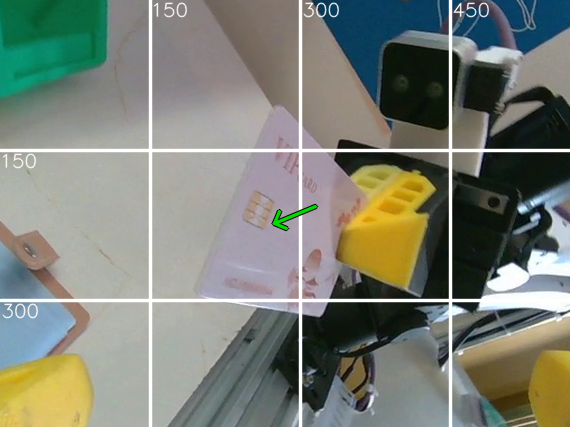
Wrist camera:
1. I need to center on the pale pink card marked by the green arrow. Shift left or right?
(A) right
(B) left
(B) left
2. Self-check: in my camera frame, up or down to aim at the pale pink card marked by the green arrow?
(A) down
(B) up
(B) up
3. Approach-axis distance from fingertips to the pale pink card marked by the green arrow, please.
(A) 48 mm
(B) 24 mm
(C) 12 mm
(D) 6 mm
(A) 48 mm
